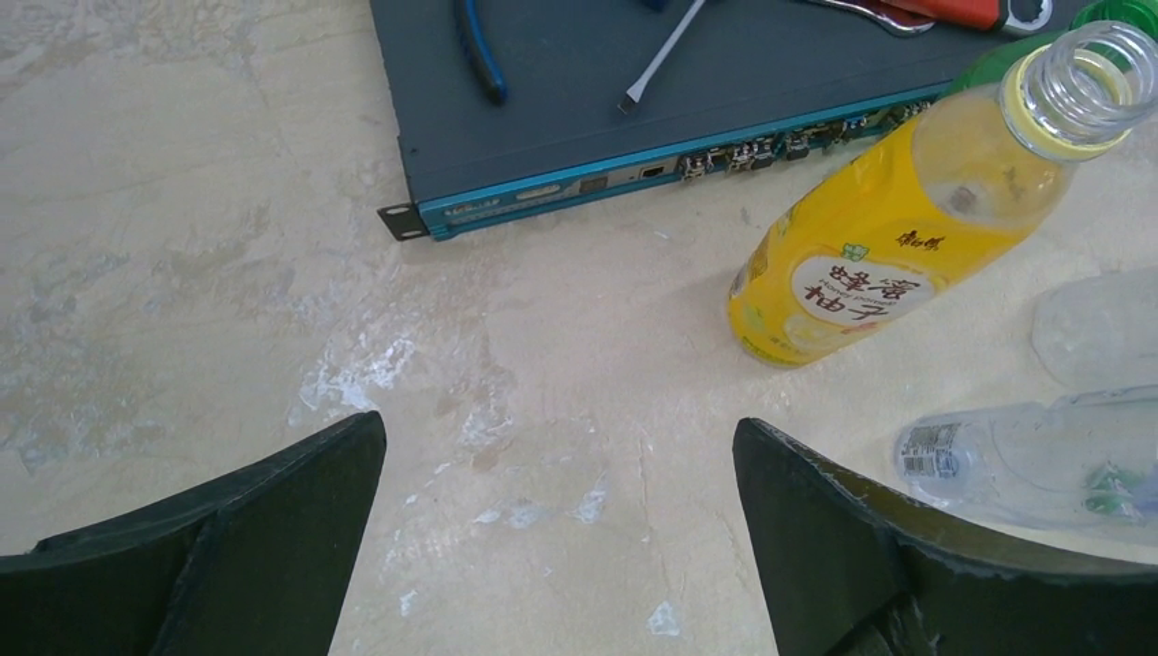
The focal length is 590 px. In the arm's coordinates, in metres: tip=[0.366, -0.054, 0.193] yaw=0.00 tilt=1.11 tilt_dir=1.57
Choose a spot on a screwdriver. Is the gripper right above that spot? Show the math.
Screwdriver: pixel (637, 88)
Where the gripper would land: (569, 464)
Error right in the image ≈ 0.035 m
Error up in the image ≈ 0.189 m
Image right, in the arm's axes = (cos(yaw), sin(yaw)) = (cos(0.00), sin(0.00)) = (1.000, 0.000)
Image up, in the arm's axes = (-sin(yaw), cos(yaw)) = (0.000, 1.000)
Move = error right * image right + error up * image up = 0.035 * (1.000, 0.000) + 0.189 * (0.000, 1.000) = (0.035, 0.189) m
Target = tip + move = (0.366, -0.054) + (0.035, 0.189) = (0.401, 0.135) m
Distance to move = sqrt(0.035^2 + 0.189^2) = 0.192 m
Lined up (within 0.02 m)? 0.192 >= 0.02, so no
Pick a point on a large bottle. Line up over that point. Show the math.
Large bottle: pixel (955, 187)
Where the gripper would land: (569, 464)
Error right in the image ≈ 0.114 m
Error up in the image ≈ 0.069 m
Image right, in the arm's axes = (cos(yaw), sin(yaw)) = (cos(0.00), sin(0.00)) = (1.000, 0.000)
Image up, in the arm's axes = (-sin(yaw), cos(yaw)) = (0.000, 1.000)
Move = error right * image right + error up * image up = 0.114 * (1.000, 0.000) + 0.069 * (0.000, 1.000) = (0.114, 0.069) m
Target = tip + move = (0.366, -0.054) + (0.114, 0.069) = (0.480, 0.015) m
Distance to move = sqrt(0.114^2 + 0.069^2) = 0.133 m
Lined up to begin with (within 0.02 m)? 0.133 >= 0.02, so no
